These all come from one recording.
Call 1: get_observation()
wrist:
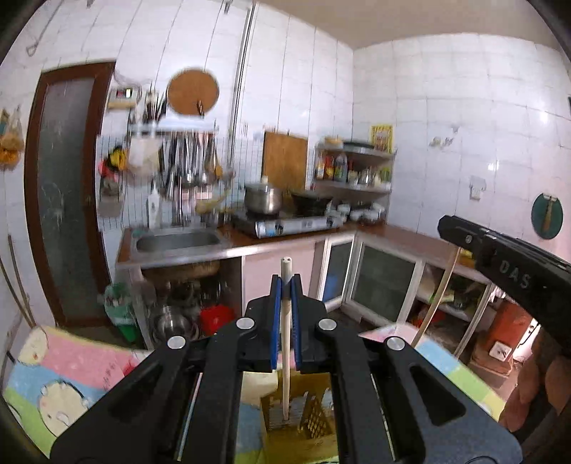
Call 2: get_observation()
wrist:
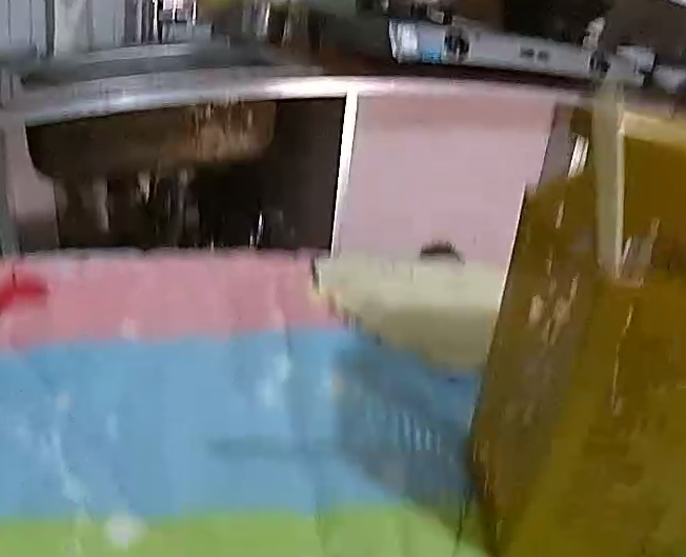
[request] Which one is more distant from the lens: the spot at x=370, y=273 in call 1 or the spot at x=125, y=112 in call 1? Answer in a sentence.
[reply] My answer is the spot at x=370, y=273 in call 1.
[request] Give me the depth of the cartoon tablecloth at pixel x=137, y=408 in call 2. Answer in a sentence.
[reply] Its depth is about 0.28 m.
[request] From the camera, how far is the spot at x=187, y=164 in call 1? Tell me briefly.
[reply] 1.22 m or so.
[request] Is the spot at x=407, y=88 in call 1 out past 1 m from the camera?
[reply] yes
